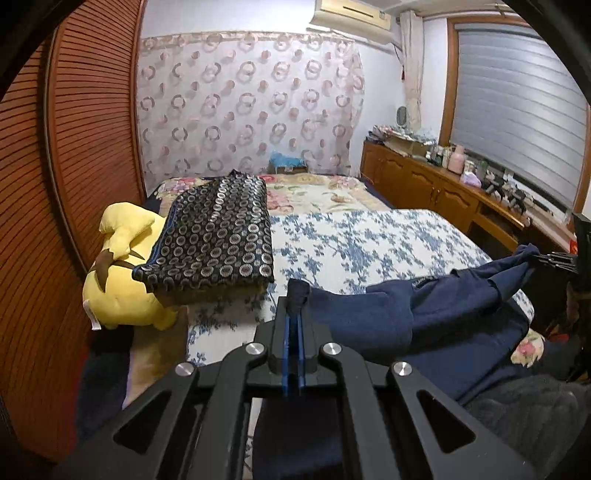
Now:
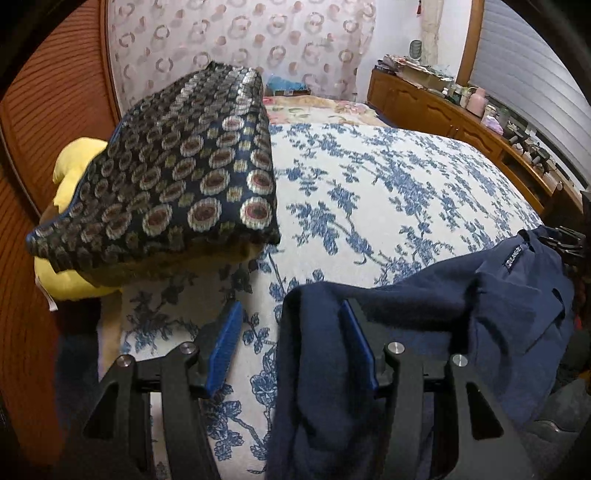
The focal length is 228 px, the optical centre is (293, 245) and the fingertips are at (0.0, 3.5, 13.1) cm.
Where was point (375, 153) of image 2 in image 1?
[339, 234]
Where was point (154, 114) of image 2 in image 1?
[202, 209]
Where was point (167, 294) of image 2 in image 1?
[217, 309]
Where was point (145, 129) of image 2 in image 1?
[202, 222]
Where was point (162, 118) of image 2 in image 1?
[211, 216]
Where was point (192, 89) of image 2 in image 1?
[224, 194]
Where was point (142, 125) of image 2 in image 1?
[197, 216]
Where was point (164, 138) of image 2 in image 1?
[218, 231]
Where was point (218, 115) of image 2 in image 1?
[245, 221]
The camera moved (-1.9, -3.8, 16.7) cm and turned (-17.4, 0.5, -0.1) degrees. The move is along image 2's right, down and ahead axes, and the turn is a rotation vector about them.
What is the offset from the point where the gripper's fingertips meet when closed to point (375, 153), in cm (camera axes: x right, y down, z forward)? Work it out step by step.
Match in image 1: (339, 234)
Lens distortion: too large to triangulate
Depth ≈ 28.1 cm
Right of the camera ≈ 11.4 cm
Down from the camera ≈ -12.7 cm
From the fingertips = (right, down, depth) - fingertips = (11.4, -12.7, 28.1) - (0.0, 3.5, 13.1) = (11.4, -16.2, 15.0) cm
If I closed now, would that point be between the fingertips? no
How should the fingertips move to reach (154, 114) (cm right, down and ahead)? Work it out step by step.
Match in image 1: (202, 209)
Lens distortion: too large to triangulate
Depth ≈ 17.1 cm
Right of the camera ≈ -14.2 cm
Down from the camera ≈ -13.4 cm
From the fingertips = (right, down, depth) - fingertips = (-14.2, -13.4, 17.1) - (0.0, 3.5, 13.1) = (-14.2, -16.9, 4.0) cm
If I closed now, would that point be between the fingertips? no
